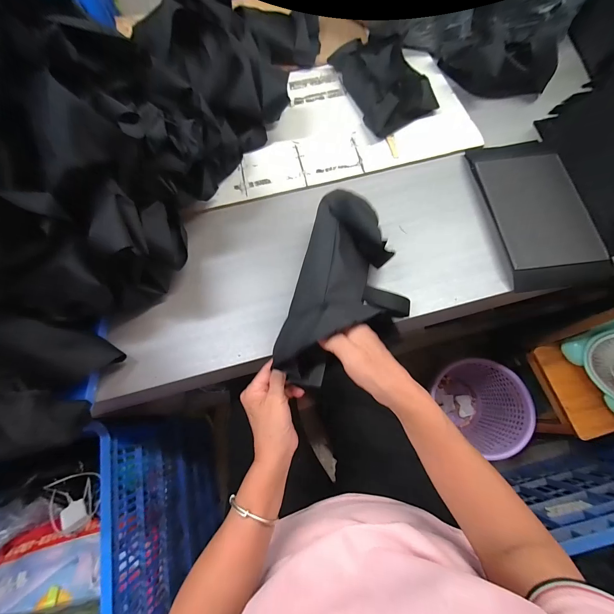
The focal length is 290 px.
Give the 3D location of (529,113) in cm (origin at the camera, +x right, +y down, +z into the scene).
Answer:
(46.0, -40.0, 59.8)

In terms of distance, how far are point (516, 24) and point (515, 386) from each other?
2.859ft

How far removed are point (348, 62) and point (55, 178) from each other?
58.1cm

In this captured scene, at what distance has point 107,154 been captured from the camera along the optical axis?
1.065 ft

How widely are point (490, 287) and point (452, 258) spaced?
0.076 m

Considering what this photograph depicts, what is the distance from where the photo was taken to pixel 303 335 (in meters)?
0.344

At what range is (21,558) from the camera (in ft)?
2.018

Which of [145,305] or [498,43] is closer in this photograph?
[145,305]

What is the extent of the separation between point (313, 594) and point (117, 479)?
470 mm

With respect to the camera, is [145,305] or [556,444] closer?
[145,305]

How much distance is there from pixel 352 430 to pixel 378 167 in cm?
54.6

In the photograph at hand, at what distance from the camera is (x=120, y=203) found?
33.5 cm

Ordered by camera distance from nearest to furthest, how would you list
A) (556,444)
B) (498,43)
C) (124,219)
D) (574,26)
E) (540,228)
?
1. (124,219)
2. (540,228)
3. (498,43)
4. (574,26)
5. (556,444)

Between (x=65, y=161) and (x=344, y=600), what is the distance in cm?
52.4

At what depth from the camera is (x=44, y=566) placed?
60.7 cm

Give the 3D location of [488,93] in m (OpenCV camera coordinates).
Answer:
(0.366, -0.431, 0.584)

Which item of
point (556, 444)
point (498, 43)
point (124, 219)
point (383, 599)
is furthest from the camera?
point (556, 444)

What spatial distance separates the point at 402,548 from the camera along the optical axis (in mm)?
294

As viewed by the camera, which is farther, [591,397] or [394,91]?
[591,397]

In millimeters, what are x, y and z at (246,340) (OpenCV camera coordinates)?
(-97, 54, 460)

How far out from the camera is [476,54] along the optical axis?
0.558 m

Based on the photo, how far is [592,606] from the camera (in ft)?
0.701

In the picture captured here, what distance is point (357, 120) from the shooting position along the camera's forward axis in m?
0.595
